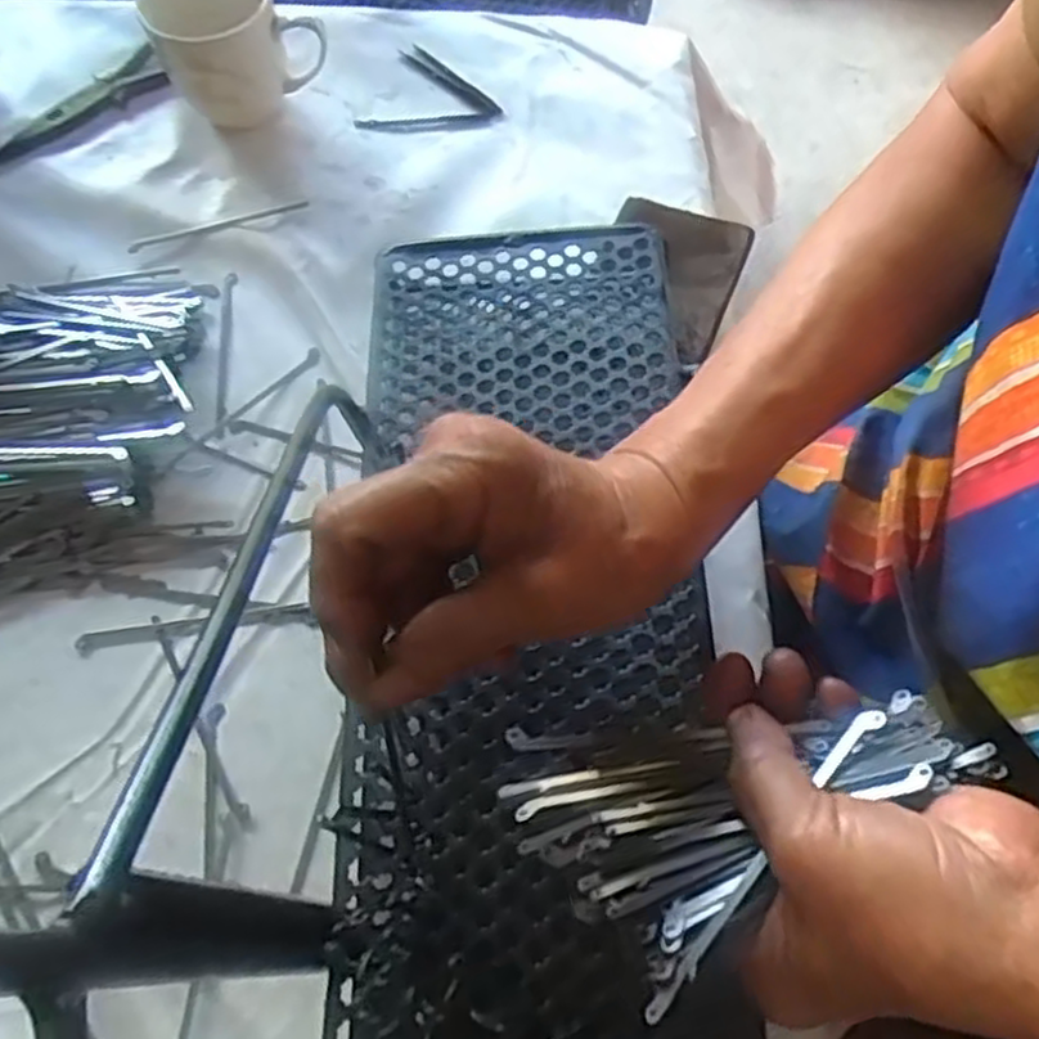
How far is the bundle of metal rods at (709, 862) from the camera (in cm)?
28.1
